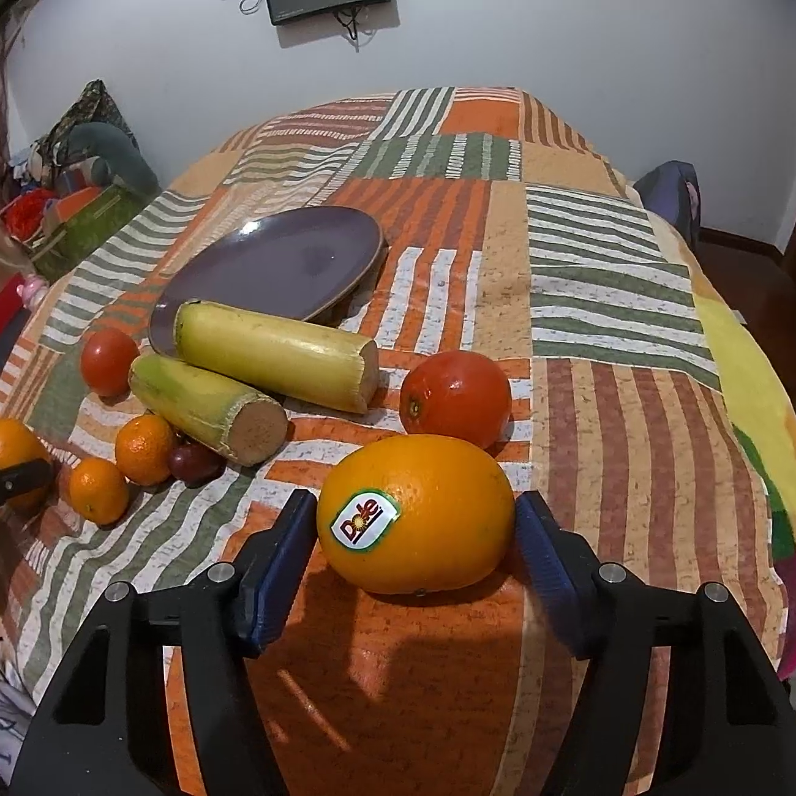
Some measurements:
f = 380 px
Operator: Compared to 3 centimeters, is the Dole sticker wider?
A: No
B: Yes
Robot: A
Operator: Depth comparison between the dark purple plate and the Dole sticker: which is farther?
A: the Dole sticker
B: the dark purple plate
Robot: B
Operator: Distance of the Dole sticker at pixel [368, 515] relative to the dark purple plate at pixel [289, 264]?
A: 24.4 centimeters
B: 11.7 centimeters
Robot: A
